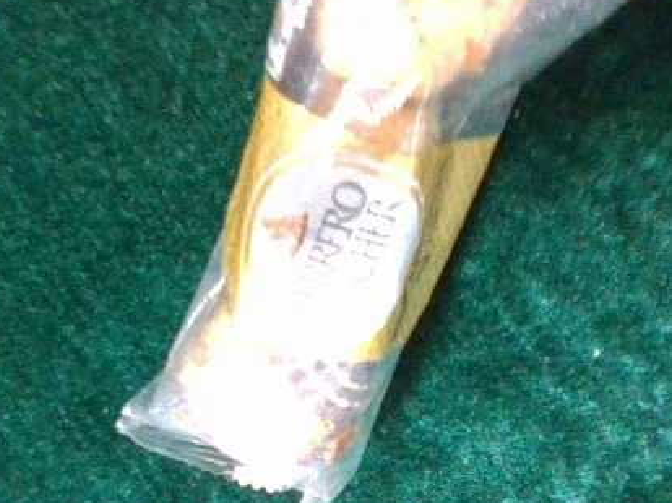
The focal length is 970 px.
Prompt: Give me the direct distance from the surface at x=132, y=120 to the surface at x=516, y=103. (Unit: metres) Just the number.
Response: 0.077

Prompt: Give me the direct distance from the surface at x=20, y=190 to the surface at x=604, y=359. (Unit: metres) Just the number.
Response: 0.129

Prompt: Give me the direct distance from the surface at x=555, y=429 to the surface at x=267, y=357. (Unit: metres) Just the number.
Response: 0.071

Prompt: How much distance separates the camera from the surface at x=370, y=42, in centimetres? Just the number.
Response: 15.1

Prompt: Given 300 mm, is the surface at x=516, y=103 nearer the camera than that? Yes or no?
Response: Yes.

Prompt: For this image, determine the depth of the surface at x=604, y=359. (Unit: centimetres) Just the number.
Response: 20.3

